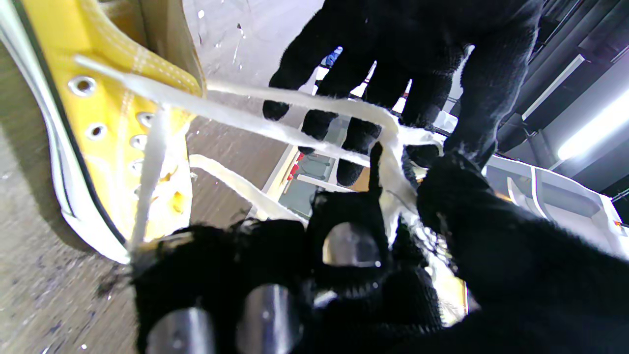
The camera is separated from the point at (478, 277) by 6.0 cm.
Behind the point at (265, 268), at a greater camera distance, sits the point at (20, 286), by 8.6 cm.
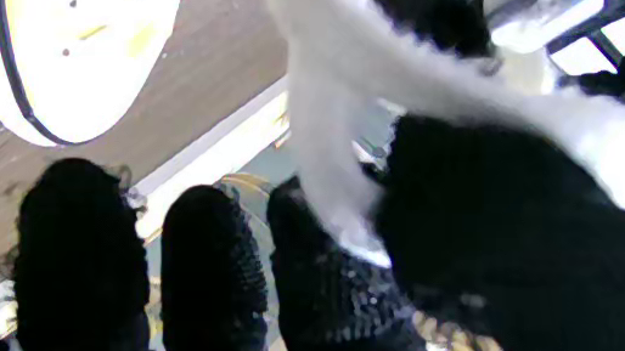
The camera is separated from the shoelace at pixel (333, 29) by 9.7 cm.
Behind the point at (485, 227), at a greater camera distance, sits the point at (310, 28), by 2.2 cm.
